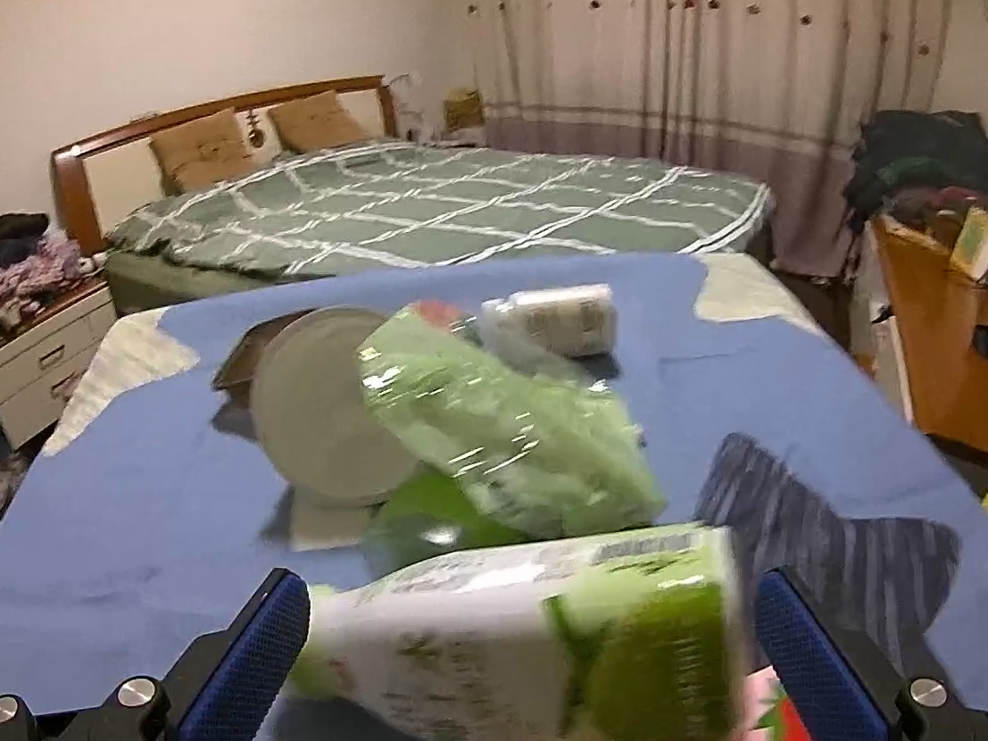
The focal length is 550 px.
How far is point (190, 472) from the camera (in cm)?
27.7
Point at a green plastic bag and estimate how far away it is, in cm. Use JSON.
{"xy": [502, 436], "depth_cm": 19.4}
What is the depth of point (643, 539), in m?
0.133
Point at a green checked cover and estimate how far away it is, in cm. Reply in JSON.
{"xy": [439, 203], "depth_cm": 155.5}
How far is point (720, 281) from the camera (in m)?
0.455
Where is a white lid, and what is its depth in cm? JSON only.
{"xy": [323, 419], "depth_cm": 24.6}
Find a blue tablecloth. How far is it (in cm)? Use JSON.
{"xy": [111, 552], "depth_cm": 22.4}
